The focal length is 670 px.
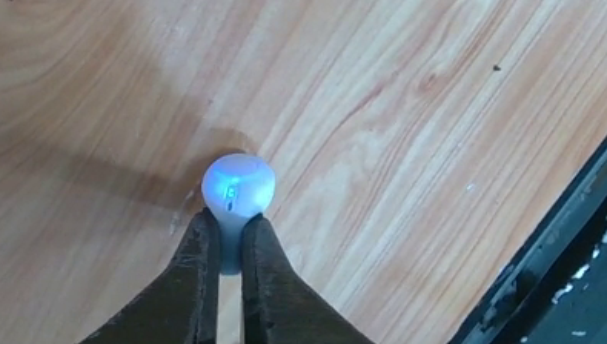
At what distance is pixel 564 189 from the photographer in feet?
0.74

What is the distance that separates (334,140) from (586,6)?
7.4cm

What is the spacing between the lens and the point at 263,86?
0.475 feet

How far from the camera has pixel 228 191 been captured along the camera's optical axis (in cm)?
14.2

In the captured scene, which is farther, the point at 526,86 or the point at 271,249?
the point at 526,86

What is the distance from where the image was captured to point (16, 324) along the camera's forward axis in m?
0.15

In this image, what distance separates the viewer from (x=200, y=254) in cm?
11.4

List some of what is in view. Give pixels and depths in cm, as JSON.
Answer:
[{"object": "glossy white bean-shaped earbud", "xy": [238, 185], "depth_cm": 14.3}]

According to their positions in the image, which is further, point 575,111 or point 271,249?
point 575,111

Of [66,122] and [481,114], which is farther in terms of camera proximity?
[481,114]

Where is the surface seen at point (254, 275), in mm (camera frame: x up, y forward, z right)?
(-17, 107, -8)

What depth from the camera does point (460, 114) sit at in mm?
176

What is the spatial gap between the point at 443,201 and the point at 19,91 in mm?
119

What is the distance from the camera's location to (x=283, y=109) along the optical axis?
0.15 meters

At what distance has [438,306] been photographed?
22.0 cm

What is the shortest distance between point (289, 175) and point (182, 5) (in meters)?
0.05

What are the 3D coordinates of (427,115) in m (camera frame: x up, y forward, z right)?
(0.014, 0.171, 0.031)

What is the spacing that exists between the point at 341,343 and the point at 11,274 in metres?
0.09
